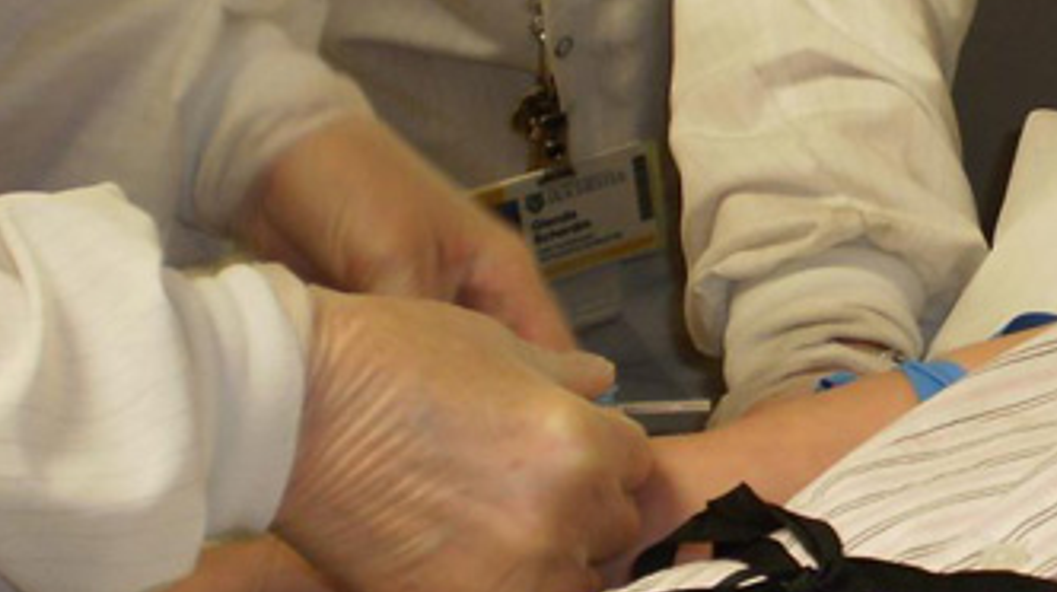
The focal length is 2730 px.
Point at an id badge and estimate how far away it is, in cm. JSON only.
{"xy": [587, 208], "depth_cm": 130.6}
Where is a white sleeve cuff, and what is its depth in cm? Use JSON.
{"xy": [246, 386], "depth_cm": 85.1}
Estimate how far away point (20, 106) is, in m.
1.047
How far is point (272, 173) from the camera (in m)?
1.093
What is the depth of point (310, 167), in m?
1.077
